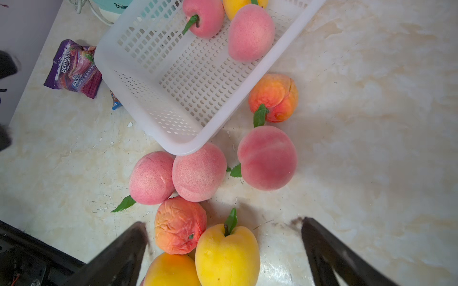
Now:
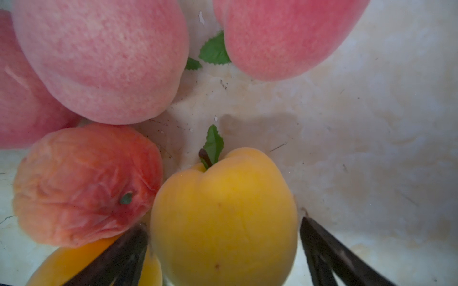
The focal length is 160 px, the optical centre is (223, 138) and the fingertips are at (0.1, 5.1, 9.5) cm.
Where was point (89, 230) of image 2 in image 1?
[177, 247]
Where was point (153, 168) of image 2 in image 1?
[203, 223]
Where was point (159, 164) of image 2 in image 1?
[205, 221]
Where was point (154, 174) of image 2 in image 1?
[203, 226]
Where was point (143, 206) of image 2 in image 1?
[196, 242]
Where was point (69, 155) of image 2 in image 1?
[177, 214]
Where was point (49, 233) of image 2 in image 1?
[166, 244]
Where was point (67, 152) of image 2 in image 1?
[176, 213]
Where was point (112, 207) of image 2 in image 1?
[186, 239]
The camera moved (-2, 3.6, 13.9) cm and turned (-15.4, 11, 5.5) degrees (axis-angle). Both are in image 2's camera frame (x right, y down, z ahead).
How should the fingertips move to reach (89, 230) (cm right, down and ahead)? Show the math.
Match in image 1: (177, 247)
Lens distortion: small
Without the rotation = (177, 247) rotated by (15.4, -11, -5.5) degrees = (159, 202)
Disparity in x = 159 - 89 = 70 px
Pixels from centre = 159 - 223 = -64 px
Depth = (focal length * move right - pixels from centre * move ahead) / disparity = (160 * (-2) - (-64) * 13.9) / 70 = (-320 - (-889.6)) / 70 = 569.6 / 70 = 8.1 cm
Right of the camera: about -6.8 cm
Down from the camera: about 4.4 cm
Offset = (right, down, depth) - fingertips = (-6.8, 4.4, 8.1) - (0.1, 5.1, 9.5) = (-6.9, -0.7, -1.4) cm
Between the fingers? no
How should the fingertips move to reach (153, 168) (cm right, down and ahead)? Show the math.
Match in image 1: (203, 223)
Lens distortion: small
Without the rotation = (203, 223) rotated by (15.4, -11, -5.5) degrees = (180, 178)
Disparity in x = 180 - 153 = 27 px
Pixels from centre = 180 - 223 = -43 px
Depth = (focal length * move right - pixels from centre * move ahead) / disparity = (160 * (-2) - (-43) * 13.9) / 27 = (-320 - (-597.7)) / 27 = 277.7 / 27 = 10.3 cm
Right of the camera = (x - centre x) * depth / focal length = (153 - 223) * 10.3 / 160 = -4.5 cm
Down from the camera = (y - centre y) * depth / focal length = (168 - 138) * 10.3 / 160 = 1.9 cm
Offset = (right, down, depth) - fingertips = (-4.5, 1.9, 10.3) - (0.1, 5.1, 9.5) = (-4.6, -3.2, 0.8) cm
Between the fingers? no
